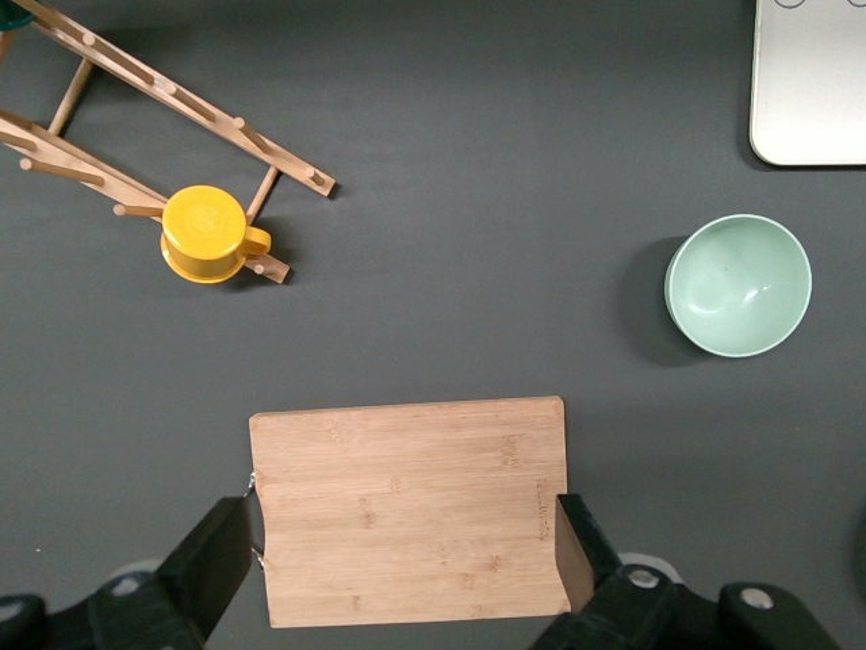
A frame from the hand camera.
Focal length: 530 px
the wooden cutting board near <405, 509> distance (gripper tips) - 16 in.
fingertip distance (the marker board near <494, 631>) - Not found.
